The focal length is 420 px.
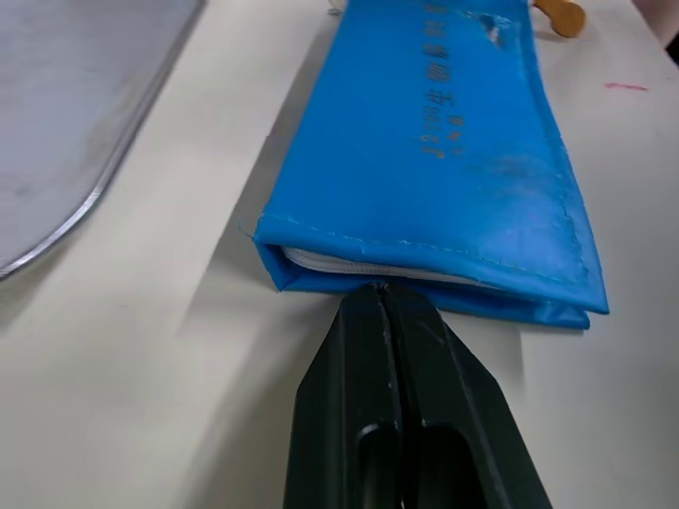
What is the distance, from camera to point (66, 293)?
4.14 inches

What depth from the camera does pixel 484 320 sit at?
0.107 metres

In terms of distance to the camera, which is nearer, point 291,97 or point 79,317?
point 79,317

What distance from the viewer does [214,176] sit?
13.5 centimetres

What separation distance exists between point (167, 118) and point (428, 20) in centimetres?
10.2

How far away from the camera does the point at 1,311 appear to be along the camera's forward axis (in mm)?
99

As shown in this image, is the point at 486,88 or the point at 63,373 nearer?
the point at 63,373

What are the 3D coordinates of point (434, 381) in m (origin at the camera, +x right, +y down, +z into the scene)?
(0.014, 0.019, 0.061)

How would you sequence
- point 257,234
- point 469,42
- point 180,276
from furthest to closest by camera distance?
point 469,42
point 180,276
point 257,234

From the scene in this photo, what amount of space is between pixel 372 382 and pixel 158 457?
52mm

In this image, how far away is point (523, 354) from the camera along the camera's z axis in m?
0.103

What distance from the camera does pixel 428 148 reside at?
10.6 centimetres

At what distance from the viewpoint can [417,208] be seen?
93mm

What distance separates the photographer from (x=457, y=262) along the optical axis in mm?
85

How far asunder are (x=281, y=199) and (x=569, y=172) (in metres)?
0.077

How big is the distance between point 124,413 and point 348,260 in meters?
0.058

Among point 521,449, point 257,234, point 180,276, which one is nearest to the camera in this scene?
point 521,449

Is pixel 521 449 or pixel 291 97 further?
pixel 291 97

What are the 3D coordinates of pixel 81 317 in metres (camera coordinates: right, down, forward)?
(-0.063, 0.016, 0.101)

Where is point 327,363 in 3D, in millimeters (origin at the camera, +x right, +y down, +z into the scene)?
(-2, 18, 69)

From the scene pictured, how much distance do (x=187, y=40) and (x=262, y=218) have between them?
5.97 inches

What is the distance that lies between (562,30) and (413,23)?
126mm

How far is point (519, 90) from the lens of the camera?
0.435 ft
